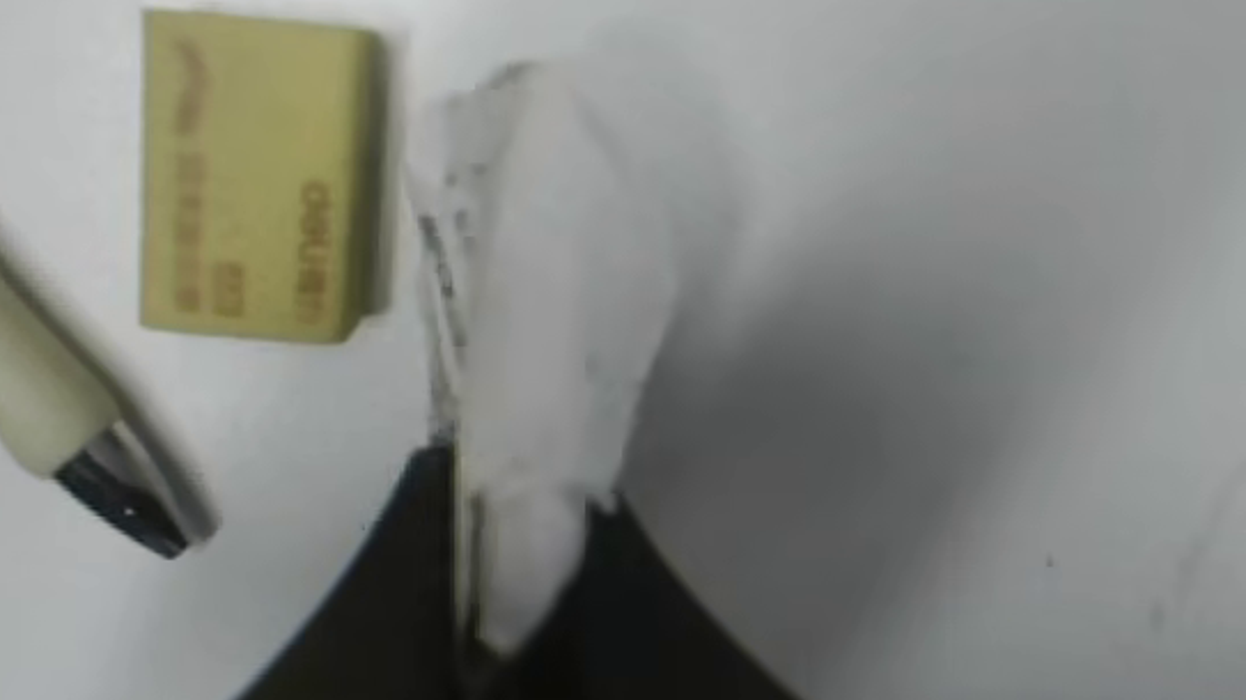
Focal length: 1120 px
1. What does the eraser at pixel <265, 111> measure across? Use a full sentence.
From the image, the width of the eraser at pixel <265, 111> is estimated at 2.3 cm.
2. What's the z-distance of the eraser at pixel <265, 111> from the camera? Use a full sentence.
The eraser at pixel <265, 111> lies at roughly 10.5 cm from the camera.
